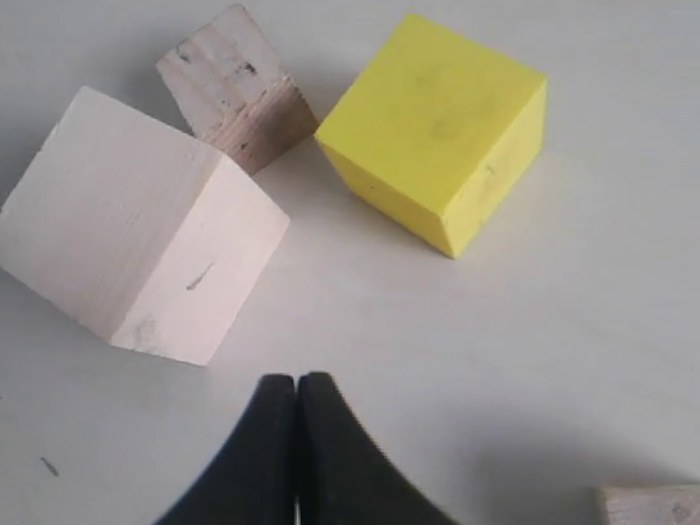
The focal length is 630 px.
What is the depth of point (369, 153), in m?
0.232
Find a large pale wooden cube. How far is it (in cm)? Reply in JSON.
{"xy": [132, 224], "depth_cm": 23.7}
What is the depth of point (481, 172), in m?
0.223
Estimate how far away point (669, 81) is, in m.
0.262
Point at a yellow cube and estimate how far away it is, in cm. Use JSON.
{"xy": [434, 132], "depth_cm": 22.6}
